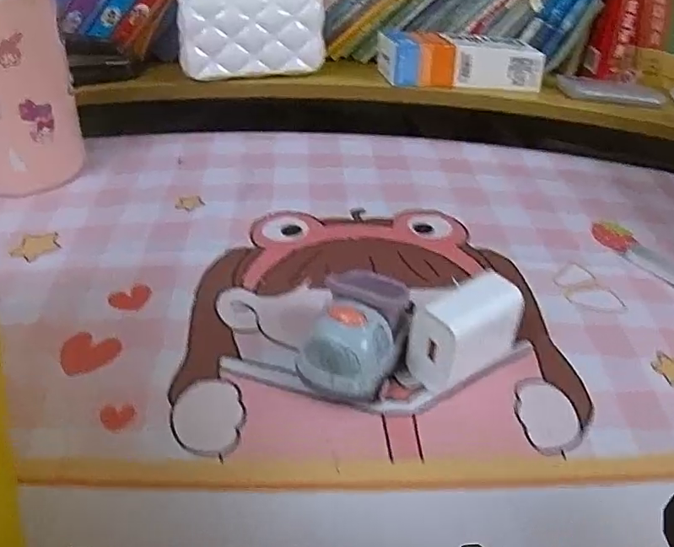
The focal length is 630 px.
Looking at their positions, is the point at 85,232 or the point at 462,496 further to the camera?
the point at 85,232

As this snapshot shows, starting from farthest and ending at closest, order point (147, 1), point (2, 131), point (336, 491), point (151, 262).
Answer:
point (147, 1), point (2, 131), point (151, 262), point (336, 491)

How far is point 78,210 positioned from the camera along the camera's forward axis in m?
0.431

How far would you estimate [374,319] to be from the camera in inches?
11.01

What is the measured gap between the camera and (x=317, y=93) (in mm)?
545

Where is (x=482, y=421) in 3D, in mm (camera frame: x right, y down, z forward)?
(69, 67, 284)

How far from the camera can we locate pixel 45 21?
15.69 inches

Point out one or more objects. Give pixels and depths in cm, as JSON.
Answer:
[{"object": "grey toy train", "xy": [346, 345], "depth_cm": 27.0}, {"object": "white charger block", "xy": [461, 333], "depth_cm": 27.4}, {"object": "pink checked desk mat", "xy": [362, 193], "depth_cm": 45.8}, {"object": "white quilted purse", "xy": [250, 28], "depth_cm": 51.7}, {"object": "pink cylinder tin", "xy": [15, 86], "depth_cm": 40.4}]

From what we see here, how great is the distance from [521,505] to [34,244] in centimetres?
34.3

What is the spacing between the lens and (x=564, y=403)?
11.69 inches

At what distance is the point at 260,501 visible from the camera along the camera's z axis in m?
0.242

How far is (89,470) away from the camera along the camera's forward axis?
249 millimetres

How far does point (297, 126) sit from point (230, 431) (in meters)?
0.368

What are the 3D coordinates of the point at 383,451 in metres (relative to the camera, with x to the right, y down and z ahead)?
(0.021, 0.077, 0.267)

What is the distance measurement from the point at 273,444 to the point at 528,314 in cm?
17.1

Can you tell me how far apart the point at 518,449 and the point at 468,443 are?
0.079 ft

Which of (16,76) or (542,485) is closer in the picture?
(542,485)

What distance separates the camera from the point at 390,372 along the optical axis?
1.005ft
